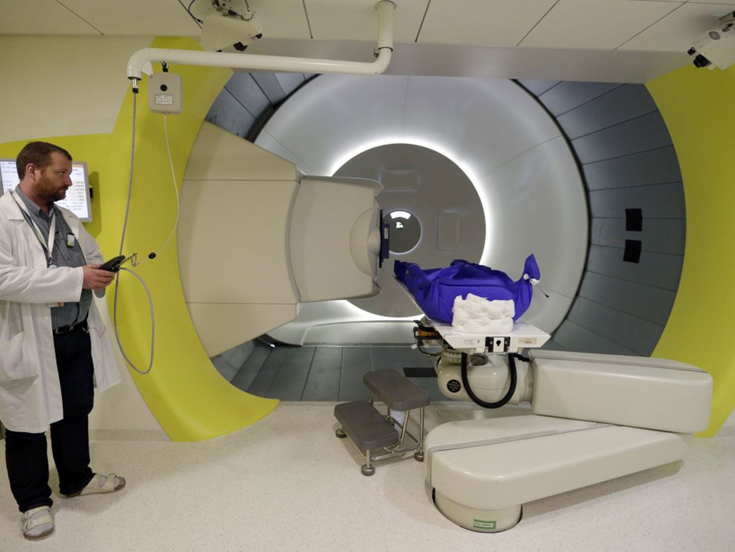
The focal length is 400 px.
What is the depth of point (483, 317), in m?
1.663
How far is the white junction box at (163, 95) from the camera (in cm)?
184.5
